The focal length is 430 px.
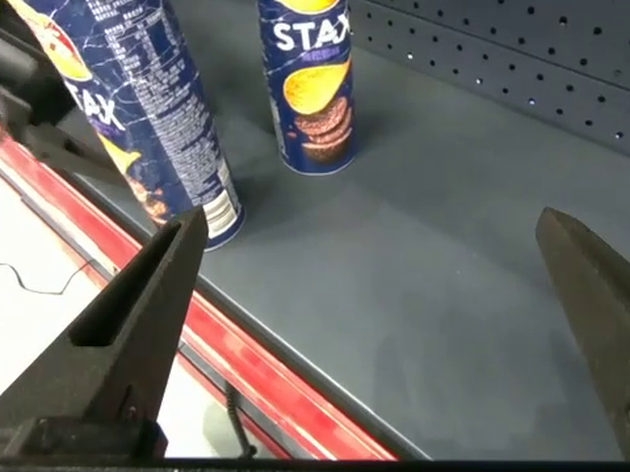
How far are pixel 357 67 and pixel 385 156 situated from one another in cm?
12.8

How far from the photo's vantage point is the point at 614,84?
0.973 feet

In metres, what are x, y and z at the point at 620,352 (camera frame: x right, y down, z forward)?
(0.063, 0.024, 0.085)

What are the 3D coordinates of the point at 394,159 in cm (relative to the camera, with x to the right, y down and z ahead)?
(6.3, -6.0, 33.8)

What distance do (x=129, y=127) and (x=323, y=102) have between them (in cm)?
12.2

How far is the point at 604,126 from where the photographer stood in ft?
1.041

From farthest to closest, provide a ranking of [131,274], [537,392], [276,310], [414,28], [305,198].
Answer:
1. [414,28]
2. [305,198]
3. [276,310]
4. [537,392]
5. [131,274]

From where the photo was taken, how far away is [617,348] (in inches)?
3.39

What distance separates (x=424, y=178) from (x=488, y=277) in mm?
91

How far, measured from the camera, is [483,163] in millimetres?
328

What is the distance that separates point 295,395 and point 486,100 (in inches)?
11.46

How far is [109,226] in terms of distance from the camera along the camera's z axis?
33.2 centimetres

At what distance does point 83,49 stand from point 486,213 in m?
0.254

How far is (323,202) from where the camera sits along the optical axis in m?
0.319

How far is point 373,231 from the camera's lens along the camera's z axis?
0.983 feet

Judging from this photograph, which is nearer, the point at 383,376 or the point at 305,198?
the point at 383,376

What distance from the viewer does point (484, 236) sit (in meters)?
0.289

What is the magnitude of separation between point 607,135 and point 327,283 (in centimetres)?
24.6

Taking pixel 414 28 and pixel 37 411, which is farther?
pixel 414 28

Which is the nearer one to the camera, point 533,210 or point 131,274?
point 131,274

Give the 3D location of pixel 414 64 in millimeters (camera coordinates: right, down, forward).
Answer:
(94, -162, 404)

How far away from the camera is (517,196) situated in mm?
307

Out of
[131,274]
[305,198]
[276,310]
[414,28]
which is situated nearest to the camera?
[131,274]
